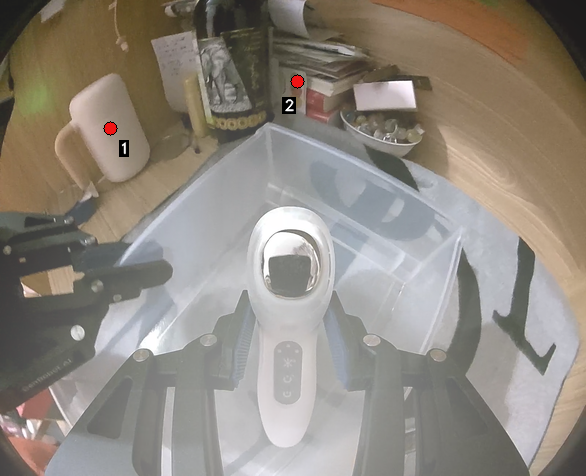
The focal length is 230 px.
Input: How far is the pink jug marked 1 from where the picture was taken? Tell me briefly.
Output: That's 0.188 meters.
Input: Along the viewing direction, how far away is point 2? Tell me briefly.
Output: Approximately 0.213 meters.
